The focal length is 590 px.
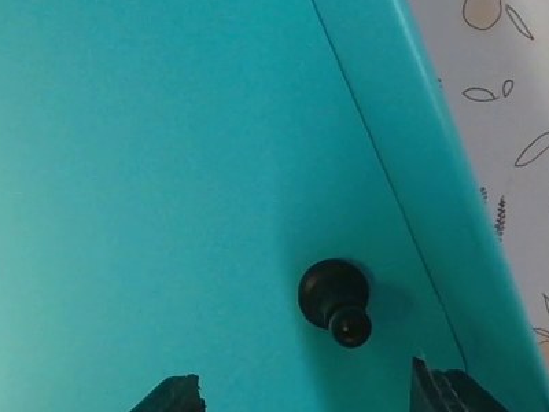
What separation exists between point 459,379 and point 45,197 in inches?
3.42

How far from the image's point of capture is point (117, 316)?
129 mm

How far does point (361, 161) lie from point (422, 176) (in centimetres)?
2.0

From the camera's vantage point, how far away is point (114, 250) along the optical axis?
126 millimetres

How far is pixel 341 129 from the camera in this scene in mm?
125

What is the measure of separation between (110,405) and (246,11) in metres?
0.09

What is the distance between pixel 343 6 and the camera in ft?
0.35

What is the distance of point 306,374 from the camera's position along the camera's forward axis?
0.14 m

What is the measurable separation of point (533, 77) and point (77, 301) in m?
0.11

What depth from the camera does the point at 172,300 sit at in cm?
13.0

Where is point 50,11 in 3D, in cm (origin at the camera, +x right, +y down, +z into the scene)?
(-4.3, -3.7, 11.5)

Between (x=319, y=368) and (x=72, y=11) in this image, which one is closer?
(x=72, y=11)

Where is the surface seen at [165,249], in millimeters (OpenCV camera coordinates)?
(-23, 9, 127)

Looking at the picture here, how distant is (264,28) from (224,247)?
0.05 metres

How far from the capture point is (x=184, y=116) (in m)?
0.12

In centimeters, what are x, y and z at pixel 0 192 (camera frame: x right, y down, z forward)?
(-5.5, -0.3, 12.2)

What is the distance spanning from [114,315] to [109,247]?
0.01 meters

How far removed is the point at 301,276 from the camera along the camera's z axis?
13.1 cm

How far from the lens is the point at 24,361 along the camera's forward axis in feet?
0.42
